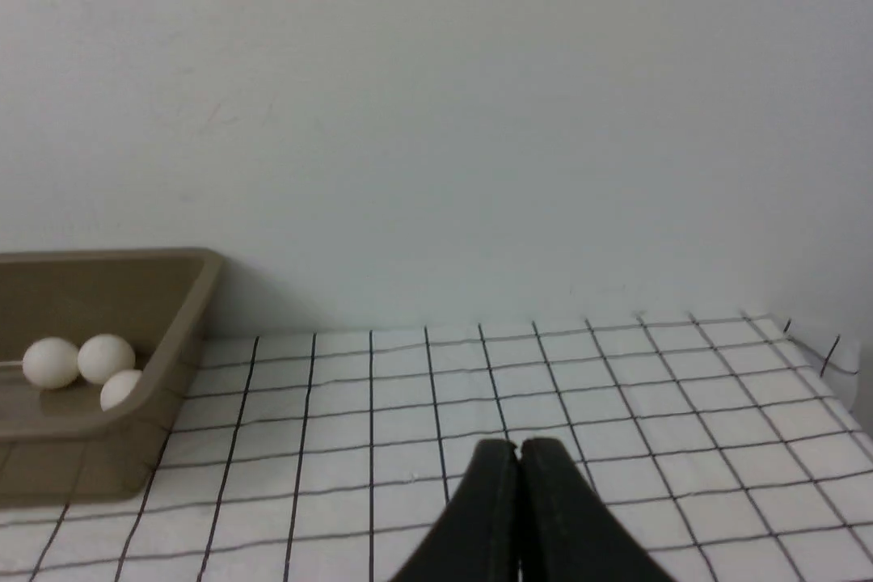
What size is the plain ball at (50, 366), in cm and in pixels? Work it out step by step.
Real span ~ 3.6 cm
Edge pixels: (49, 338), (51, 389)
Span in pixels = sqrt((51 - 49)**2 + (389 - 338)**2) = 51 px
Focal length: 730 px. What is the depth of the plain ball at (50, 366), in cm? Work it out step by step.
Depth = focal length * real span / span in pixels = 730 * 3.6 / 51 = 51.5 cm
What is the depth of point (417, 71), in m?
0.501
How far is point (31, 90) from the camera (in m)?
0.489
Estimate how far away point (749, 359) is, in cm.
52.0
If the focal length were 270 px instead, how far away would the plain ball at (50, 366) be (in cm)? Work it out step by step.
Depth = focal length * real span / span in pixels = 270 * 3.6 / 51 = 19.1 cm
